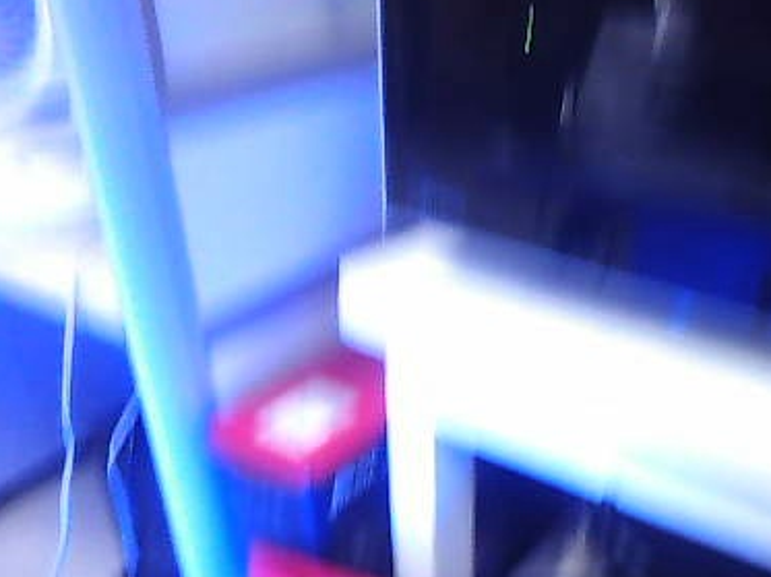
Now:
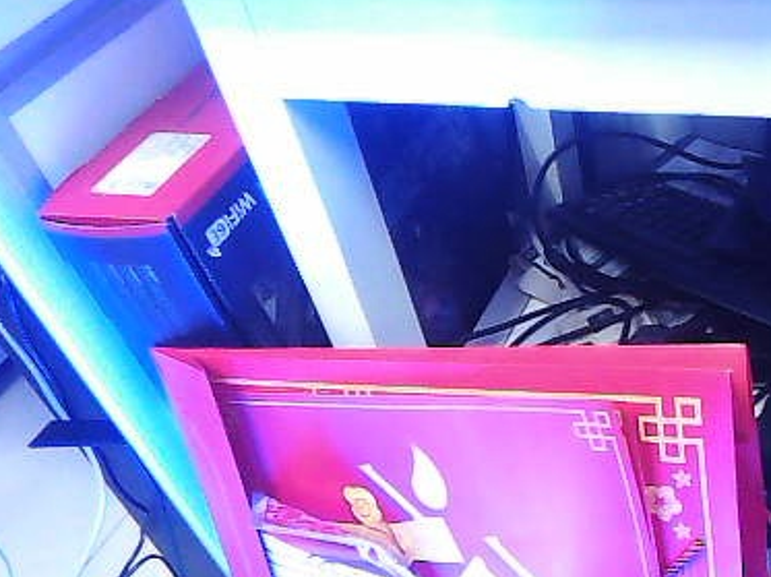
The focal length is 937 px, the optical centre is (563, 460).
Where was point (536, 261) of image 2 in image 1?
[579, 541]
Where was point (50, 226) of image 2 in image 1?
[216, 453]
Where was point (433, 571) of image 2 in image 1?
out of view
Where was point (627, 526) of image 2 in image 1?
out of view
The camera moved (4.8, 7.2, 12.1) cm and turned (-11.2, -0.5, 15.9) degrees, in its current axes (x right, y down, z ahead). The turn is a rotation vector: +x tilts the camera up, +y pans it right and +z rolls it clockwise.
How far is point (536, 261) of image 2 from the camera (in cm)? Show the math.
In image 1: (579, 541)
Lens distortion: small
With the camera's turn undone = (579, 541) rotated by (11.2, 0.5, -15.9) degrees = (583, 351)
Disparity in y = 351 - 261 = 90 px
Pixels from centre = 351 - 460 = -109 px
Depth = (focal length · move down - pixels from centre · move ahead) / disparity = (937 · 7.2 - (-109) · 12.1) / 90 = (6746.4 - (-1318.9)) / 90 = 8065.3 / 90 = 89.6 cm
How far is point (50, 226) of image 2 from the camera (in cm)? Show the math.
In image 1: (216, 453)
Lens distortion: small
With the camera's turn undone = (216, 453) rotated by (11.2, 0.5, -15.9) degrees = (208, 366)
Disparity in x = 208 - 50 = 158 px
Pixels from centre = 208 - 563 = -355 px
Depth = (focal length · move right - pixels from centre · move ahead) / disparity = (937 · 4.8 - (-355) · 12.1) / 158 = (4497.6 - (-4295.5)) / 158 = 8793.1 / 158 = 55.7 cm
